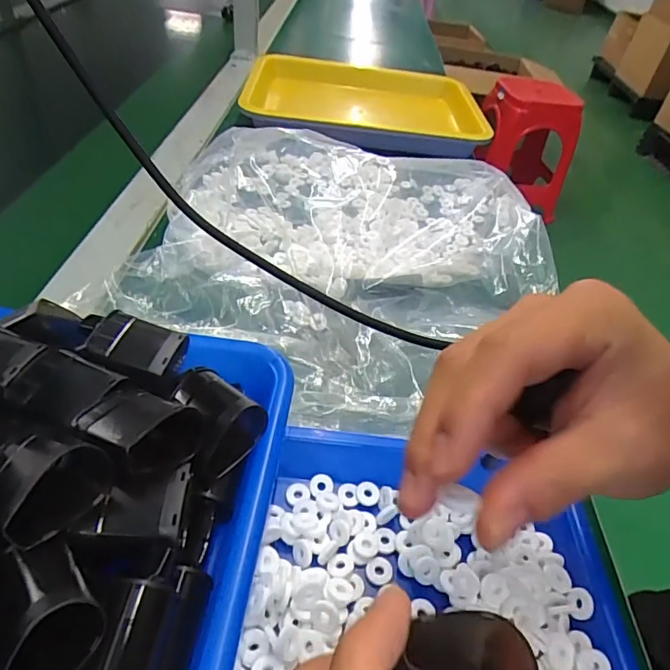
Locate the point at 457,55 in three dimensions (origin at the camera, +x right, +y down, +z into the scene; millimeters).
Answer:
(624, -1429, 2548)

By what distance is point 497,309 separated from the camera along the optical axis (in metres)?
0.402

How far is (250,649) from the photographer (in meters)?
0.217

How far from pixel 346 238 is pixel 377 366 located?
16.8 cm

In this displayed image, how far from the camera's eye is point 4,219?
1.859ft

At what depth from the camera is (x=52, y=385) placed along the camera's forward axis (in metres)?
0.226

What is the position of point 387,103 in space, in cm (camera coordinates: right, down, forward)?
(8.7, -38.2, 82.1)

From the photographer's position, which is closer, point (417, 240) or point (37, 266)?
point (417, 240)

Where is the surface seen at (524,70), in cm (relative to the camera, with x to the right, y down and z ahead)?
(94.8, -132.6, 249.6)

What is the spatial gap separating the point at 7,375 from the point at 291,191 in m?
0.373

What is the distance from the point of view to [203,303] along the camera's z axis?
0.371m

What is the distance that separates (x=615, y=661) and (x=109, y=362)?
0.268m

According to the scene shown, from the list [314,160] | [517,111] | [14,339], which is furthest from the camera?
[517,111]

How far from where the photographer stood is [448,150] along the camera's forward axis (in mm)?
663

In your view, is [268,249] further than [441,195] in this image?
No

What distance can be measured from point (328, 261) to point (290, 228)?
5.9 centimetres

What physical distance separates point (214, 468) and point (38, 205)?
49.4cm

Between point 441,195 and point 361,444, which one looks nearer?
point 361,444

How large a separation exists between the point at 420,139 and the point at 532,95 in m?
1.731

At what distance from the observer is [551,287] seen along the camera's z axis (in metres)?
0.411

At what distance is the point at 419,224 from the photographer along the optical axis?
0.515 metres

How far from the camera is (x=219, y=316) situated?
1.228 feet

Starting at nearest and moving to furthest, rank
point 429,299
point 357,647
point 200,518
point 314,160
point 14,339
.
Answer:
point 357,647, point 200,518, point 14,339, point 429,299, point 314,160
